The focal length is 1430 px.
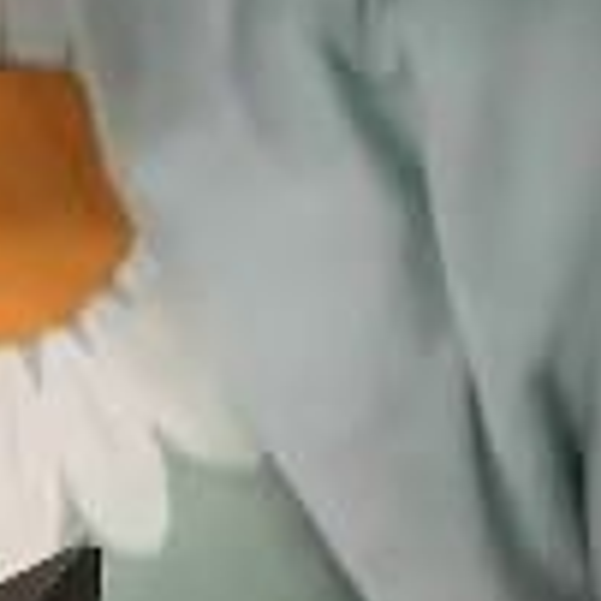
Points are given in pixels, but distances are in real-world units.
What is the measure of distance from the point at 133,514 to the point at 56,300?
0.134ft

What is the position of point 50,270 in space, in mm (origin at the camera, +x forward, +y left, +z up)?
(194, 33, 4)

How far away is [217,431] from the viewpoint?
219mm

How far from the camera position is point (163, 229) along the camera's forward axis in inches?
7.90

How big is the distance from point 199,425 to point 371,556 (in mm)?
47

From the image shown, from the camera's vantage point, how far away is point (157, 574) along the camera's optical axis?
22.7cm

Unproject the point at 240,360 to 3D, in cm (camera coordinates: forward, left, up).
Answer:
(21.5, 0.9, -0.9)

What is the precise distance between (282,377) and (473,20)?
0.198 ft

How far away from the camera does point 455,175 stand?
0.219 meters

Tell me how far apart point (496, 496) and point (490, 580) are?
0.022m

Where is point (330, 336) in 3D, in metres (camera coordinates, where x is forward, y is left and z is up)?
(0.221, -0.005, -0.006)

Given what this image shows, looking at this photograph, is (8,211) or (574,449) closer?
(8,211)

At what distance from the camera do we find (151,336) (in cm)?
20.6

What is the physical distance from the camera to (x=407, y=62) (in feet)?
0.676

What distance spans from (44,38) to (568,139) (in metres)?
0.085

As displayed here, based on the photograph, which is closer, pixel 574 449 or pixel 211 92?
pixel 211 92

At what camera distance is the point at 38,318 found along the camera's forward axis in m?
0.196

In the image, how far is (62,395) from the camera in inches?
8.03

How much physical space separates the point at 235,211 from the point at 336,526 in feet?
0.203

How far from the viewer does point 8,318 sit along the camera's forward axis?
7.63 inches
